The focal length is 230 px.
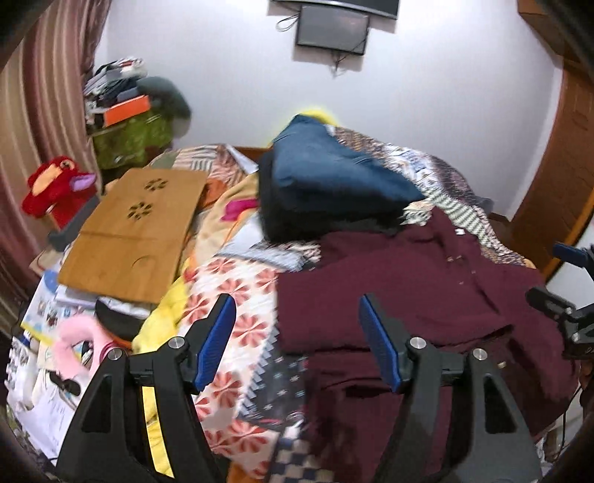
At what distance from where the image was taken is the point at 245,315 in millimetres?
244

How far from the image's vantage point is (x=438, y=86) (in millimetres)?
1015

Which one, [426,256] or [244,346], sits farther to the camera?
[426,256]

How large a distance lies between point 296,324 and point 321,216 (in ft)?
0.553

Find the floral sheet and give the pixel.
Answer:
[237,297]

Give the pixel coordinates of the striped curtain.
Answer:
(44,93)

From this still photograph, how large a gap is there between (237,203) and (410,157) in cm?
56.4

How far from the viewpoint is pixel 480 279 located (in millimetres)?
344

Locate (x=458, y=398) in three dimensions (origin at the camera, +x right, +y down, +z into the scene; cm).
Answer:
(6.0, 6.0, 5.2)

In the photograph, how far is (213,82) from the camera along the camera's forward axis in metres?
1.120

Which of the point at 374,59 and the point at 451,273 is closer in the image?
the point at 451,273

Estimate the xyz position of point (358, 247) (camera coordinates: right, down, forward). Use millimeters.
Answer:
(89, 13, 333)

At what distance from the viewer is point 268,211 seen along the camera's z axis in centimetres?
36.1

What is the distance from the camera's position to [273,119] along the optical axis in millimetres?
1306

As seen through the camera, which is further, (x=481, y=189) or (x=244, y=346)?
(x=481, y=189)

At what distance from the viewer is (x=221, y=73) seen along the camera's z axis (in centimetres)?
108.1

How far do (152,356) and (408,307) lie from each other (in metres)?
0.268

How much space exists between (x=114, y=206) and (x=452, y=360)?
72.7 centimetres

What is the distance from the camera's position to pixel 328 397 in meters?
0.169
